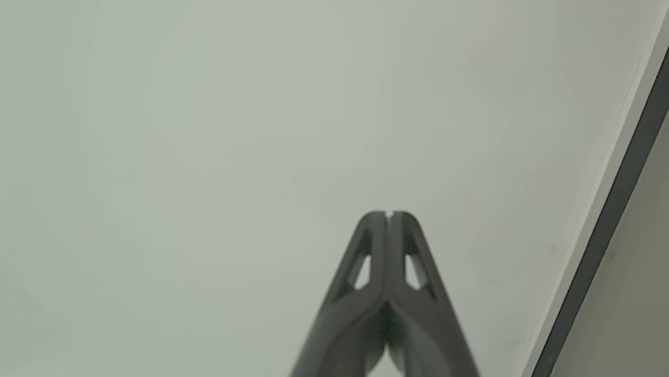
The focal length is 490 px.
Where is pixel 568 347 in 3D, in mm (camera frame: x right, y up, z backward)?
(481, -331, -938)

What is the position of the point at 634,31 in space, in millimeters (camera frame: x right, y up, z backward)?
(416, 220, -624)

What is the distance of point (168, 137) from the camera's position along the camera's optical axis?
742mm

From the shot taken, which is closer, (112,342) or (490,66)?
(490,66)

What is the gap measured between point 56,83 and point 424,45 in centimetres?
50.7

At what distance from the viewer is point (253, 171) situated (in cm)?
76.8

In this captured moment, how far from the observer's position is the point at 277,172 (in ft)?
2.51

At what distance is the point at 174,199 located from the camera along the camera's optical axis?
798mm

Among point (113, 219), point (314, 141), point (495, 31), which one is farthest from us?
point (113, 219)

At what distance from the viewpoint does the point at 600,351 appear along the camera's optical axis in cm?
82.2

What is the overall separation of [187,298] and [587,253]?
2.408ft

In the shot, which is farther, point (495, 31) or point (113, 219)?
point (113, 219)

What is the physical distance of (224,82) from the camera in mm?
694

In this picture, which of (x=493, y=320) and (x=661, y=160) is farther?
(x=493, y=320)

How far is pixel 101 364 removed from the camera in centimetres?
100.8

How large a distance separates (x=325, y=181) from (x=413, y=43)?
254mm

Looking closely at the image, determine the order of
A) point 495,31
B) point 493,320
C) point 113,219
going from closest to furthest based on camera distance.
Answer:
point 495,31, point 113,219, point 493,320

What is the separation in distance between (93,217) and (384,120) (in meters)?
0.49

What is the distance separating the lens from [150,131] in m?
0.74

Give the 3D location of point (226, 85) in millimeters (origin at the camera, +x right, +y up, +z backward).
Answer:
(-149, 144, -695)

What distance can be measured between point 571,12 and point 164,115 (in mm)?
585

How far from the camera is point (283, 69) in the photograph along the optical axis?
68.0 cm

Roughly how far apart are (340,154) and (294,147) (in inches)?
2.76
